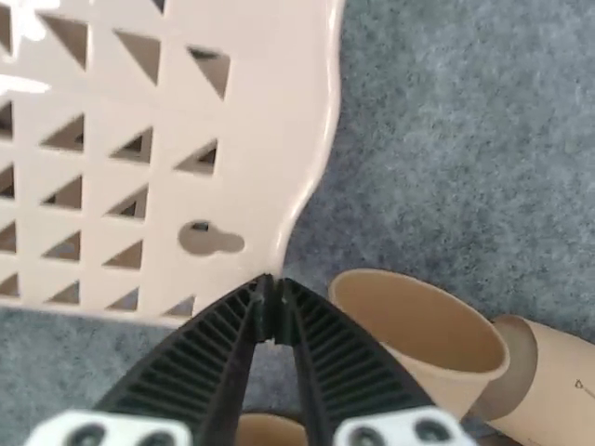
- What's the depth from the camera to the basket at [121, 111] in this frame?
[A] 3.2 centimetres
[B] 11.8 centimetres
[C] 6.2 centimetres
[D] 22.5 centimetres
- [B]
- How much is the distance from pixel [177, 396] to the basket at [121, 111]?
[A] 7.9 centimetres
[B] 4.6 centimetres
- [A]
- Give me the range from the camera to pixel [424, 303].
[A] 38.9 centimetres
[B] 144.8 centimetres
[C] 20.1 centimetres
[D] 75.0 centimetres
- [C]
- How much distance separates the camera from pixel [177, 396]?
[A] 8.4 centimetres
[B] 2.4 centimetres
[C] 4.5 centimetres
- [A]
